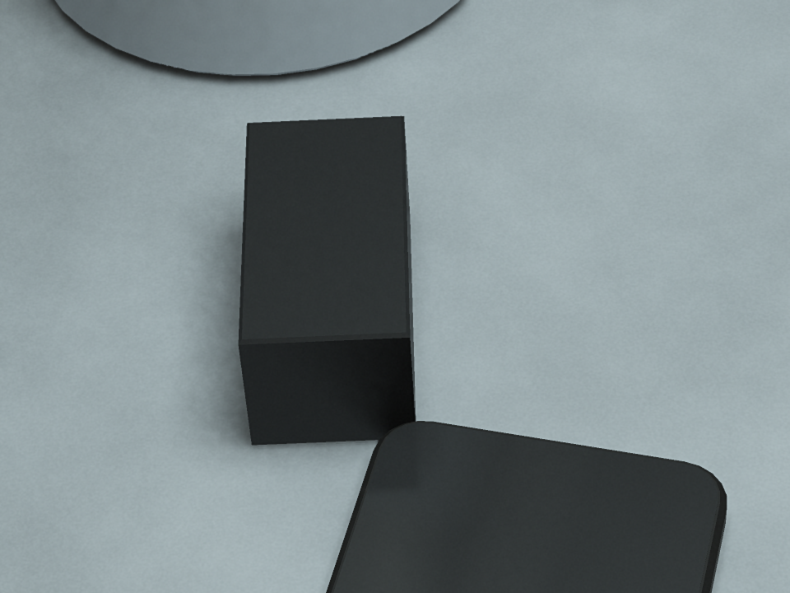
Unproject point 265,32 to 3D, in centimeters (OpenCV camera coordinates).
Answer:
(-3.2, -6.6, 62.6)

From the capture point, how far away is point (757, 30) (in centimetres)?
64.5

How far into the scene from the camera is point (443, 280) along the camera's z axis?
58.8 cm

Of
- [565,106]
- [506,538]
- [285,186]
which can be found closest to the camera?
[506,538]

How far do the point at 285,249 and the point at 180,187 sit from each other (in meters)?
0.073

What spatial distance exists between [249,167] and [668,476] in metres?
0.119

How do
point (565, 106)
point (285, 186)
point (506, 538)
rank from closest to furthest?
point (506, 538) < point (285, 186) < point (565, 106)

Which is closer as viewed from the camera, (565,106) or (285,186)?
(285,186)

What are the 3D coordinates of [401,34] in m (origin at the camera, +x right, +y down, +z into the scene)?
(0.002, -0.067, 0.642)

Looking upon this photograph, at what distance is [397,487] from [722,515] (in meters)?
0.069

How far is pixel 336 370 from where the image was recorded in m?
0.537

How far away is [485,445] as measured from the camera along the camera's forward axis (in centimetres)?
54.1

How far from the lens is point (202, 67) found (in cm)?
63.7

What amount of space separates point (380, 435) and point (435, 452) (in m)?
0.017

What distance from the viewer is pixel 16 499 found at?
1.797ft

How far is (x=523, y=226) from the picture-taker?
59.9 cm

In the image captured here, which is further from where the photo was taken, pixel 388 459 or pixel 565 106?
pixel 565 106

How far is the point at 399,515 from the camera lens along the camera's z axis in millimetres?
529

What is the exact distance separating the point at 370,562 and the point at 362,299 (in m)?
0.057

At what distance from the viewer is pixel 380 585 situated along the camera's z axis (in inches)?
20.33

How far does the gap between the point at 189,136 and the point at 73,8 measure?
0.173 feet

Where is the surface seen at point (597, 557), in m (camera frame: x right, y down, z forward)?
(0.042, 0.054, 0.519)
